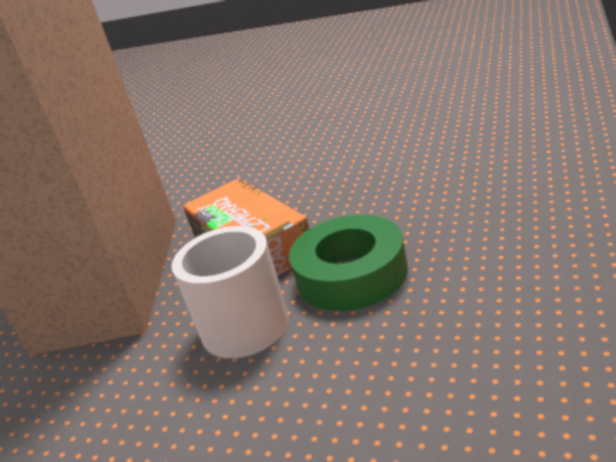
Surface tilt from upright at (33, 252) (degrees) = 0
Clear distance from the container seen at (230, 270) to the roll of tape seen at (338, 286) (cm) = 1.1
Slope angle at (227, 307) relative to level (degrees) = 89
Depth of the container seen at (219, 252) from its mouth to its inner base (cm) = 4.3
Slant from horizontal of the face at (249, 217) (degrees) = 0
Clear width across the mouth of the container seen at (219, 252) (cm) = 3.6
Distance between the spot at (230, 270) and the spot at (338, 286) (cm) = 5.8
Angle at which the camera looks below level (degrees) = 31
